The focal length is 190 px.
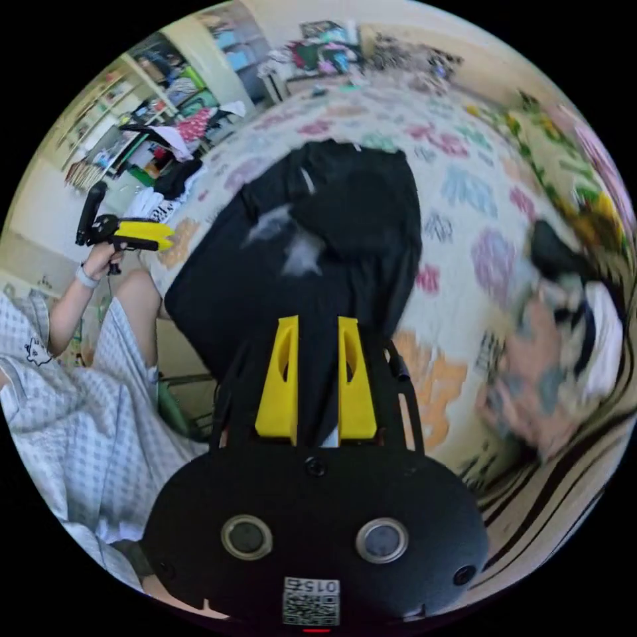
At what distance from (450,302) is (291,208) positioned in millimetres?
365

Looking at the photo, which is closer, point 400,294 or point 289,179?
point 400,294

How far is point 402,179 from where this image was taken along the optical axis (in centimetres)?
31.2

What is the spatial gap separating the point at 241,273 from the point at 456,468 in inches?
22.31

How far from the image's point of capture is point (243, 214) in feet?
1.273

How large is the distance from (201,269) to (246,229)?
0.480 ft

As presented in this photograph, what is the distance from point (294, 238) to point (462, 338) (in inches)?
14.13

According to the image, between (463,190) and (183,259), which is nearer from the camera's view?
(463,190)

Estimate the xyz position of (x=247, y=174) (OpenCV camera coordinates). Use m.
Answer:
(-0.220, -0.458, 0.438)

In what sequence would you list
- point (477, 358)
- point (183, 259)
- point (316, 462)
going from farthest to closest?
point (183, 259) → point (477, 358) → point (316, 462)

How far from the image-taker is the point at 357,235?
30.4 cm

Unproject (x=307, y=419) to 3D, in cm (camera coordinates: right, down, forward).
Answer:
(-2.0, 15.5, 28.3)

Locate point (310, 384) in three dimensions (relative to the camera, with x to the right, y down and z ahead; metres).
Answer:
(-0.014, 0.097, 0.293)

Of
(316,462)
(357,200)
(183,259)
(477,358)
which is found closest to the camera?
(316,462)

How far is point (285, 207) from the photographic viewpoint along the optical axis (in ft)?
1.209

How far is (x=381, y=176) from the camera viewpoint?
1.060ft

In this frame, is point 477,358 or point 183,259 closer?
point 477,358

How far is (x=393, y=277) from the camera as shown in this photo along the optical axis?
0.963 feet

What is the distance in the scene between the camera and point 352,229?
30.8cm

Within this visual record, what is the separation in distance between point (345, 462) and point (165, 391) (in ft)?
1.832

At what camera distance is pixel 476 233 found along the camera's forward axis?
0.270 m

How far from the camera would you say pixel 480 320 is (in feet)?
0.828

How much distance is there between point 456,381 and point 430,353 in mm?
69
